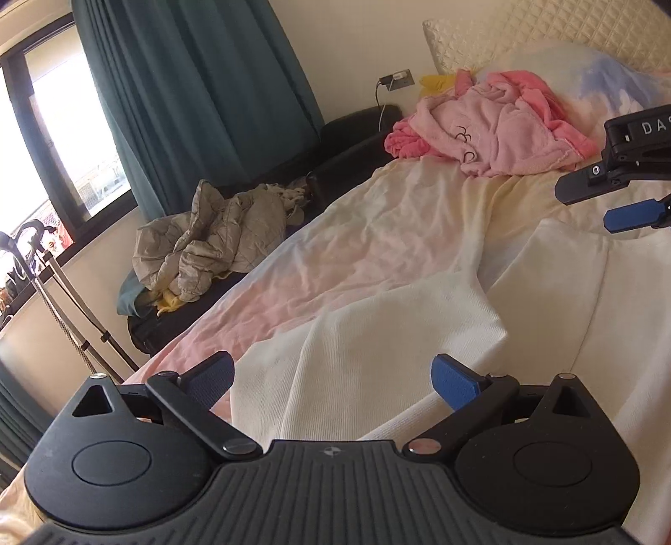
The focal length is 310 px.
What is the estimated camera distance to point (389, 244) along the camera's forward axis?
1.642ft

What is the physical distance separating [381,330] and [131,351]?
1416mm

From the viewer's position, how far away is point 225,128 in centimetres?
143.7

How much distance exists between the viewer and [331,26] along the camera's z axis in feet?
4.309

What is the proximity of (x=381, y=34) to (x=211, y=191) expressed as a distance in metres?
1.114

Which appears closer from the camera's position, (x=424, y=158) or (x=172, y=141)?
(x=424, y=158)

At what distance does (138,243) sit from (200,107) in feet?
2.594

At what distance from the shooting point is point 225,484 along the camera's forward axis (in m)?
0.047

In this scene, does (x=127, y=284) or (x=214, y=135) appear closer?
(x=127, y=284)

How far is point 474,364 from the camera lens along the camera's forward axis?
169 millimetres

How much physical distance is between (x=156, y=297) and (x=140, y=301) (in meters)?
0.079

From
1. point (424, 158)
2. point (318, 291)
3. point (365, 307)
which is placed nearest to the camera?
point (365, 307)

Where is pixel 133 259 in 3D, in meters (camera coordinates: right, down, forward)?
(-0.819, -0.088, 1.114)

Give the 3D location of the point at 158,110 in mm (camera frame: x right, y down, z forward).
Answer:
(-857, -842, 1220)

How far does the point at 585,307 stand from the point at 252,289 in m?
0.472

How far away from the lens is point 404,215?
1.774ft

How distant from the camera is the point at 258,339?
0.401 meters

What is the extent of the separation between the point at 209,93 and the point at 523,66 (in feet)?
4.837

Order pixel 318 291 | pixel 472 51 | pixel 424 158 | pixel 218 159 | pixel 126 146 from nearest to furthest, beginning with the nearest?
pixel 318 291, pixel 424 158, pixel 472 51, pixel 126 146, pixel 218 159

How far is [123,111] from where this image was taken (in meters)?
1.097

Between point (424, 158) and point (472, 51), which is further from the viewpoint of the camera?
point (472, 51)

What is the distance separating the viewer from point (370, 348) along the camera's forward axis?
232 mm

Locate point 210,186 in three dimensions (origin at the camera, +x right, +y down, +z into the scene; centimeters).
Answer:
(-47.8, -37.3, 114.1)
